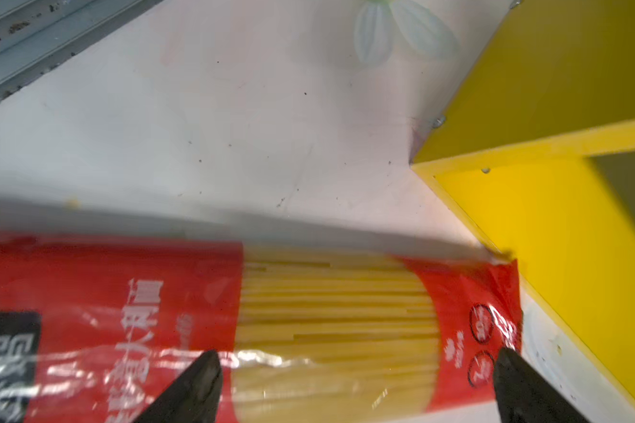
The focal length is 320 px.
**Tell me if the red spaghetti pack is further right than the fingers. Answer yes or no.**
No

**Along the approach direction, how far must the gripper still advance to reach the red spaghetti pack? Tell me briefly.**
Estimated 1.9cm.

